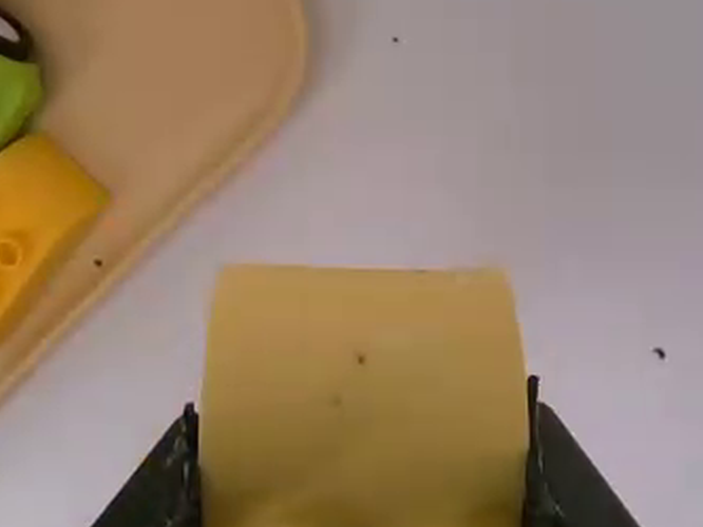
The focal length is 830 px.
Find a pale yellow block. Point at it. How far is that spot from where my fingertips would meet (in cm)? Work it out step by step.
Where the fingertips would meet: at (330, 460), depth ≈ 9.5 cm
Pale yellow block: at (362, 397), depth ≈ 7.9 cm
Ahead = object depth − fingertip depth = 7.9 − 9.5 = -1.6 cm
Right of the fingertips ≈ 0.3 cm
Down from the fingertips ≈ -1.2 cm
Distance = √(ahead² + right² + down²) = √((-1.6)² + 0.3² + (-1.2)²) = 2.0 cm
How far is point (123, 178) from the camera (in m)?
0.25
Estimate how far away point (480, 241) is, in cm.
22.9
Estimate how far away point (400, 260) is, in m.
0.23
